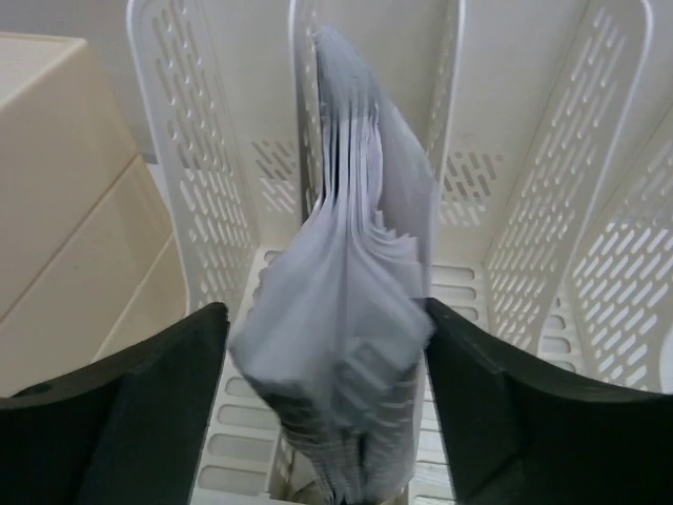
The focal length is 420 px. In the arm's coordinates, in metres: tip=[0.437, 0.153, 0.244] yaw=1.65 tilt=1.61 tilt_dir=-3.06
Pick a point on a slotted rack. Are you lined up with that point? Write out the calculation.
Slotted rack: at (554, 258)
Spot straight below the gripper: (324, 309)
Gap right in the image ≈ 0.144 m
Gap up in the image ≈ 0.093 m
Image right, in the arm's axes = (cos(yaw), sin(yaw)) = (cos(1.65), sin(1.65)) = (-0.079, 0.997)
Image up, in the arm's axes = (-sin(yaw), cos(yaw)) = (-0.997, -0.079)
Move = gap right · image right + gap up · image up = 0.144 · (-0.079, 0.997) + 0.093 · (-0.997, -0.079) = (-0.104, 0.136) m
New position = tip + move = (0.437, 0.153) + (-0.104, 0.136) = (0.333, 0.289) m
Length of the move = √((-0.104)² + 0.136²) = 0.171 m
Lined up (within 0.02 m)? 0.171 ≥ 0.02, so no
